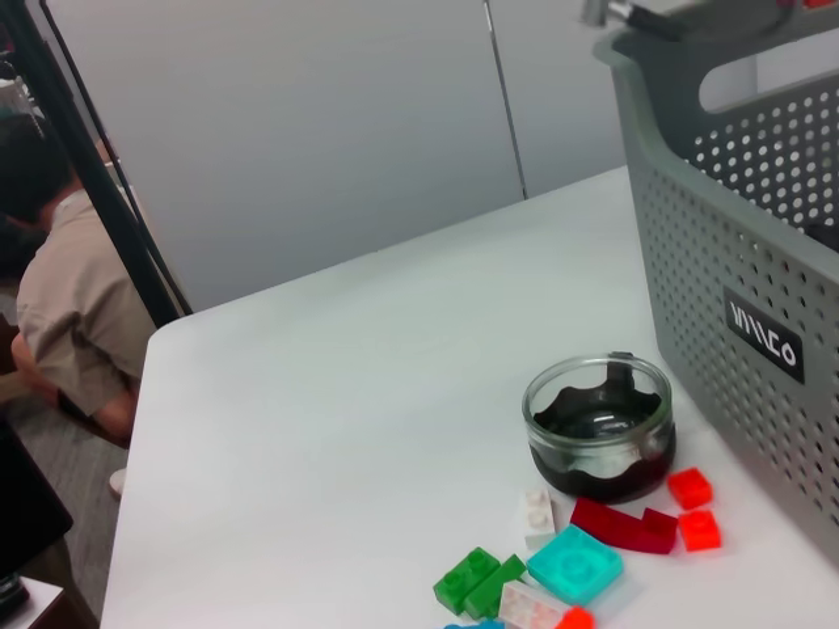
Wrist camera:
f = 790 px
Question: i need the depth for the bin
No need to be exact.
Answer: roughly 290 millimetres

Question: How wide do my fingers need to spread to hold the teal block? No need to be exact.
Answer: roughly 33 millimetres

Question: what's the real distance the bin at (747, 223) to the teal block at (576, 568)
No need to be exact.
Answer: roughly 175 millimetres

